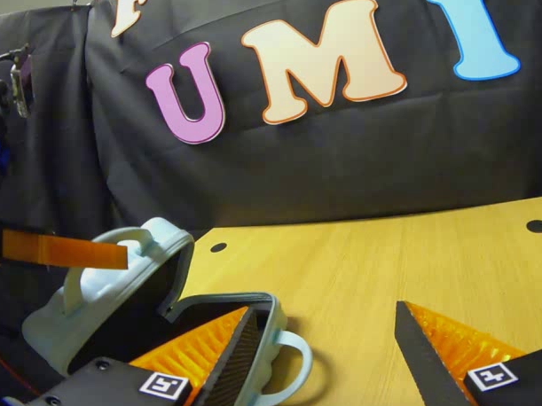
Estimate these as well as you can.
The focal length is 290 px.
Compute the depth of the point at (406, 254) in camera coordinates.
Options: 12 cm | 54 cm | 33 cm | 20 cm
54 cm
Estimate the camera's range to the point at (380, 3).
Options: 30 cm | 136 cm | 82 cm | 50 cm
50 cm
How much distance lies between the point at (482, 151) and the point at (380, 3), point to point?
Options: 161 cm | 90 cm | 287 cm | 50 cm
50 cm
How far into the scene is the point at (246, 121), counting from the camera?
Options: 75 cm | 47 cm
75 cm
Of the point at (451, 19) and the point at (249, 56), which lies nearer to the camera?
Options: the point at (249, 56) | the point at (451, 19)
the point at (451, 19)
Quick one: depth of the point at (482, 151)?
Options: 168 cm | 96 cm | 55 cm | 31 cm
55 cm
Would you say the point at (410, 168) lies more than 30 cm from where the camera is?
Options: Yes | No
Yes
